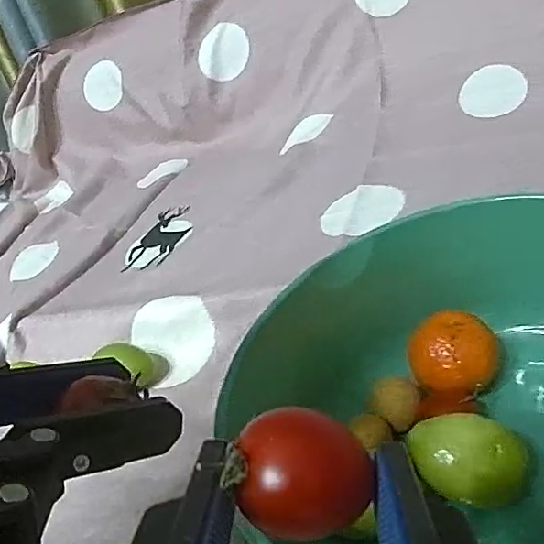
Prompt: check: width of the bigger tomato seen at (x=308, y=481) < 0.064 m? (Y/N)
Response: Y

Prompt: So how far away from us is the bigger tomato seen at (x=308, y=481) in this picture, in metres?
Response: 0.104 m

